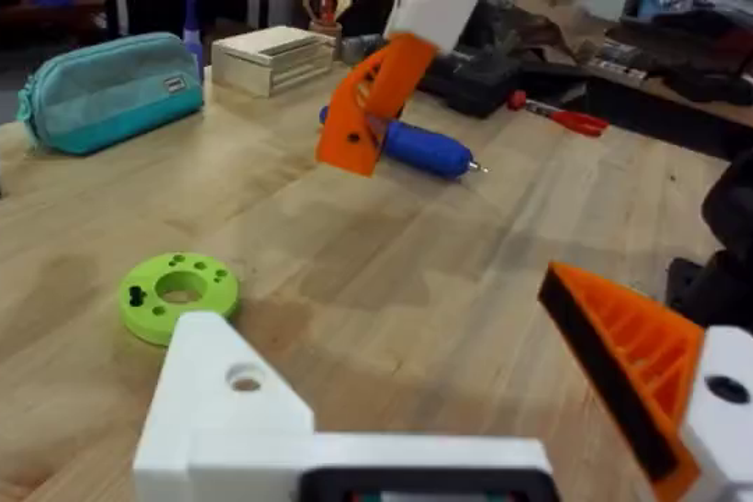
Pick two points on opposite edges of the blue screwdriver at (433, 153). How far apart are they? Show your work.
Physical size ≈ 4.9 cm
Edges: (427, 172), (440, 134)
Apparent size = √((440 - 427)² + (172 - 134)²) = 40 px
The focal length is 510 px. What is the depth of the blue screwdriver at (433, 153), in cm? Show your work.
Depth = focal length × physical size / apparent size = 510 × 4.9 / 40 = 62.5 cm
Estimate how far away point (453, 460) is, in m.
0.083
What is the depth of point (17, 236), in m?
0.440
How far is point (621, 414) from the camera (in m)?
0.127
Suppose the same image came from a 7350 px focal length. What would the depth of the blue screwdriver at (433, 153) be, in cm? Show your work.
Depth = focal length × physical size / apparent size = 7350 × 4.9 / 40 = 900.4 cm
